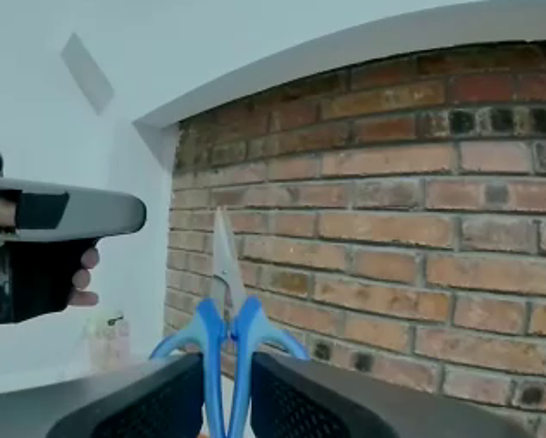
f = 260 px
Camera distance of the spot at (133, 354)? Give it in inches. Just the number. 24.0
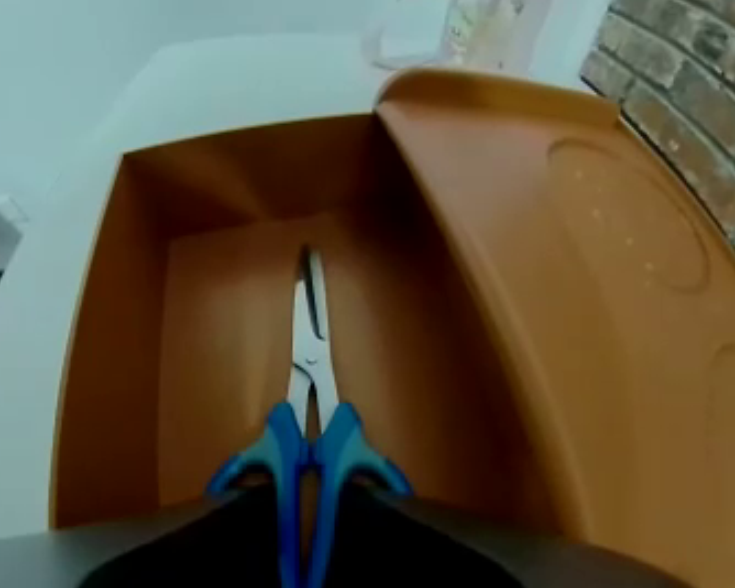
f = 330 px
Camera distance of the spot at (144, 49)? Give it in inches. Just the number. 15.1
